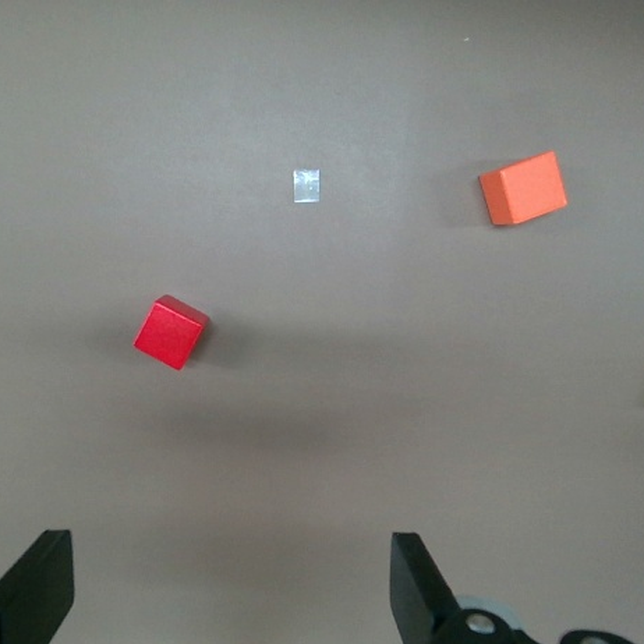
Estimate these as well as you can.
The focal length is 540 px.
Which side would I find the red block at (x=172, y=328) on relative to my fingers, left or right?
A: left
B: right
A
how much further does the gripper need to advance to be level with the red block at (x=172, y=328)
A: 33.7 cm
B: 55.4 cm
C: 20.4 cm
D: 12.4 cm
A
